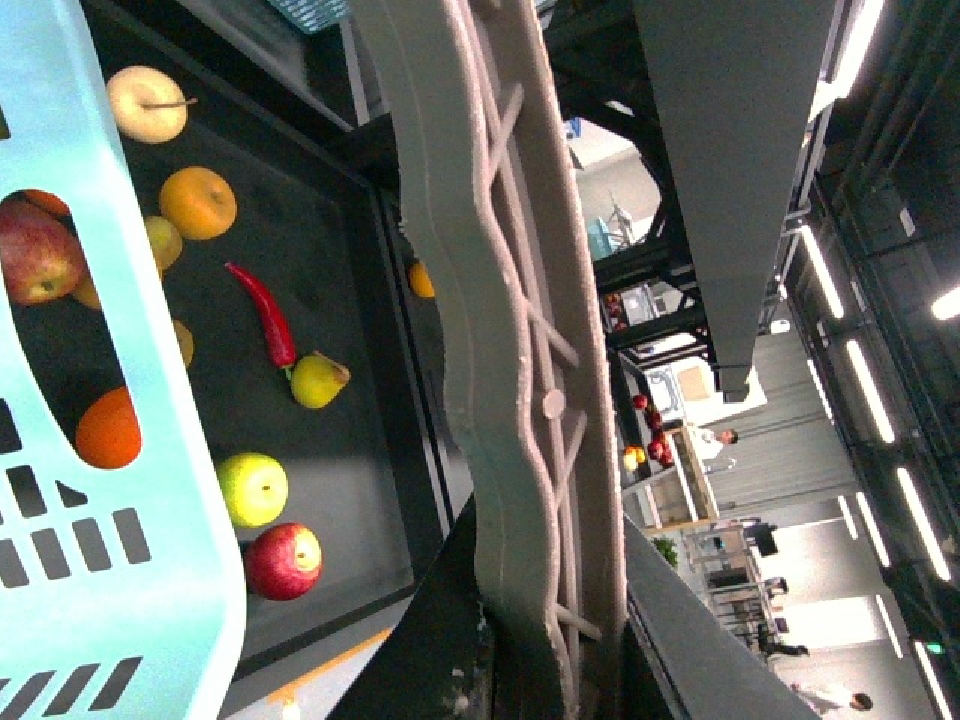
Quick check: the lemon at (318, 378) wider than 10 cm? -> No.
Work out how far the lemon at (318, 378) is from the camera's viewpoint. (Unit: centimeters) -> Around 76.8 cm.
